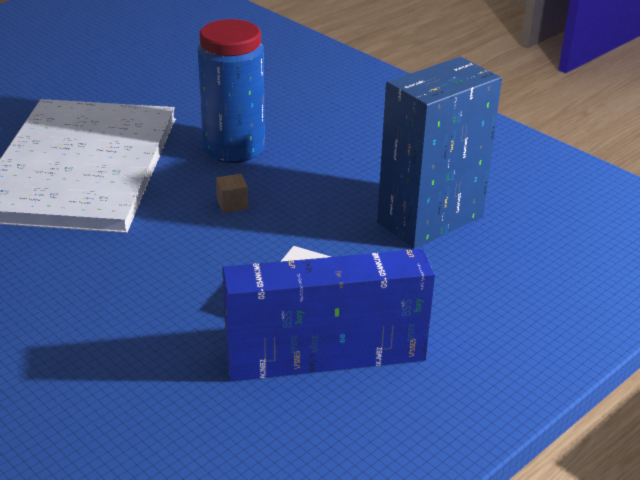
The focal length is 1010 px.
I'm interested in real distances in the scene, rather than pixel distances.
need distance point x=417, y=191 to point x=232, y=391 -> Approximately 271 mm.
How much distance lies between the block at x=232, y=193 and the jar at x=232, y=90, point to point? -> Approximately 115 mm.
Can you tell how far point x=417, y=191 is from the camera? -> Approximately 960 mm.
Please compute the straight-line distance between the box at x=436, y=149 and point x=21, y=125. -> Approximately 522 mm.
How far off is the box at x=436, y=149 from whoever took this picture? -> Approximately 944 mm.
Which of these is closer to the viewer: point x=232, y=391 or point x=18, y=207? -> Point x=232, y=391.
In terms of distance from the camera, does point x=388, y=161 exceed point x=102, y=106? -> No.
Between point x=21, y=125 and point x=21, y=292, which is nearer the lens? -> Point x=21, y=292.
